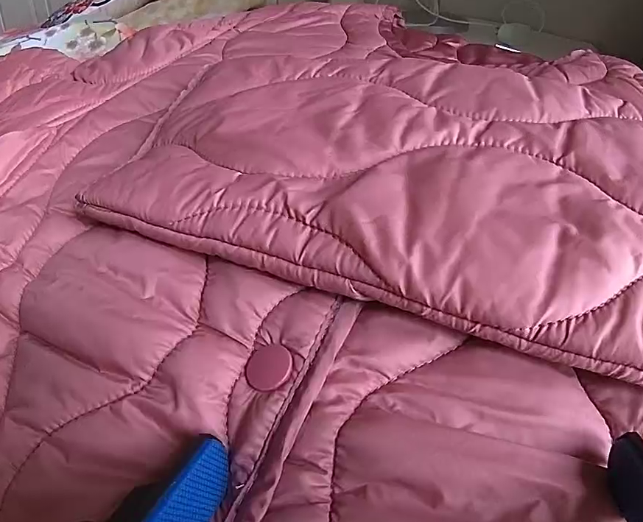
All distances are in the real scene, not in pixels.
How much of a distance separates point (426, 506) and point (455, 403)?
2.7 cm

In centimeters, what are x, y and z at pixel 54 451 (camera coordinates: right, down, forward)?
(-7.7, 4.8, 10.2)

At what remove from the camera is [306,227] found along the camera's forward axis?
0.133m

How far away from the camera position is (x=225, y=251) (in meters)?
0.139

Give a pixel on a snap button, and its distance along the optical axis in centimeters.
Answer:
(270, 368), 11.4 centimeters

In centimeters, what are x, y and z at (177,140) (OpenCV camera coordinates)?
(-6.3, -5.2, 18.4)

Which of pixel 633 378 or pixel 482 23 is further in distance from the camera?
pixel 482 23

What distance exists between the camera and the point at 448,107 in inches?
6.84

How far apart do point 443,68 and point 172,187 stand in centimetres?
13.1

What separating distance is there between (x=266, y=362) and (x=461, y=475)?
0.056 meters

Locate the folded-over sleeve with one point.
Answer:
(491, 227)

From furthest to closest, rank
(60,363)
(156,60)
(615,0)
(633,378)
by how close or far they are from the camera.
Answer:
(615,0) → (156,60) → (60,363) → (633,378)

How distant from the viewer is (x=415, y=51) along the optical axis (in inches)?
11.00

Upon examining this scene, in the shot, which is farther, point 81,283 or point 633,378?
point 81,283

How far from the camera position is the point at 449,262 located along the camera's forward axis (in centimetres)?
11.6

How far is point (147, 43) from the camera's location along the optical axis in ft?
0.950

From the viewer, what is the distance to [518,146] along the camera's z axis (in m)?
0.152

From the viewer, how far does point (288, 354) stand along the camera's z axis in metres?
0.116

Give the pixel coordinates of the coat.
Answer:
(344,418)

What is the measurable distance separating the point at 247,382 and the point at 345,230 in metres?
0.049
